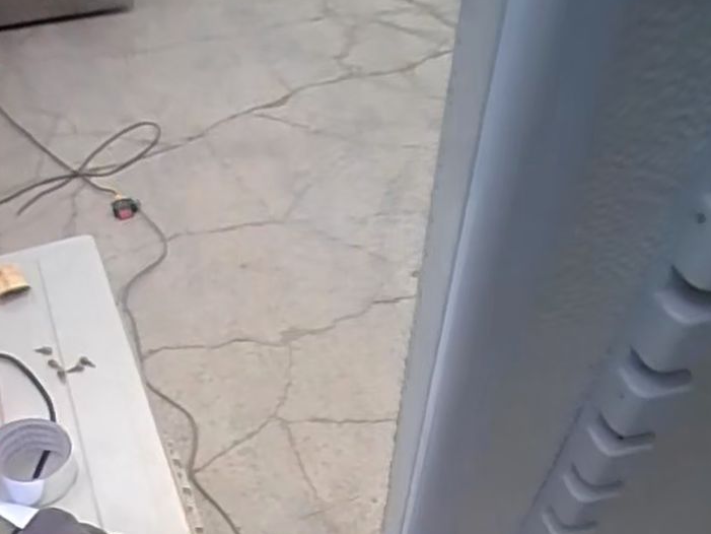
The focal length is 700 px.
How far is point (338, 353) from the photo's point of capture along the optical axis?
6.544 ft

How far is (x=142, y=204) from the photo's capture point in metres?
2.545

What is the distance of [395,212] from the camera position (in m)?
2.560

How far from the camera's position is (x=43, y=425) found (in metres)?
0.831

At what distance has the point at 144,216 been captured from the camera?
249.9 centimetres

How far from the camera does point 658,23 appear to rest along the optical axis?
0.497ft

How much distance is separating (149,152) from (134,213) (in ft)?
1.137

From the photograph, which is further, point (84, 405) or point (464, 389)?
point (84, 405)

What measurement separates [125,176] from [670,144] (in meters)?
2.661

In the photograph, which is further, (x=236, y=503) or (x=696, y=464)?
(x=236, y=503)

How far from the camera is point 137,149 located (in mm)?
2753

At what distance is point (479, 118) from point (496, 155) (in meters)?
0.010

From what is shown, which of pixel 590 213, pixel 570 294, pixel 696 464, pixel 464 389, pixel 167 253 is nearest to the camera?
pixel 590 213

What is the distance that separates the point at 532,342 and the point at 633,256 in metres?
0.043

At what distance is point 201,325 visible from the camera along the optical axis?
2.009 m

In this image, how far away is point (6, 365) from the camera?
3.271ft

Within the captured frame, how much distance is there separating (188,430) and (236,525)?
31.9cm

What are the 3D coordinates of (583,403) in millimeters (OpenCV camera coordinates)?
(78, 48, 239)

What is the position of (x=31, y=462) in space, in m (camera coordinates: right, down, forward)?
(-0.406, 0.244, 0.829)

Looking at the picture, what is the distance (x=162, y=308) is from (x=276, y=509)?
775mm

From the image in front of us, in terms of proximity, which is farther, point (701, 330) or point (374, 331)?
point (374, 331)

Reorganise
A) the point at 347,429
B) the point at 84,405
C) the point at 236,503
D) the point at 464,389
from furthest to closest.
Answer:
the point at 347,429
the point at 236,503
the point at 84,405
the point at 464,389

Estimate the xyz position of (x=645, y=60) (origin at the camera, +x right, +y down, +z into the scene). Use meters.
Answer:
(0.060, -0.042, 0.157)
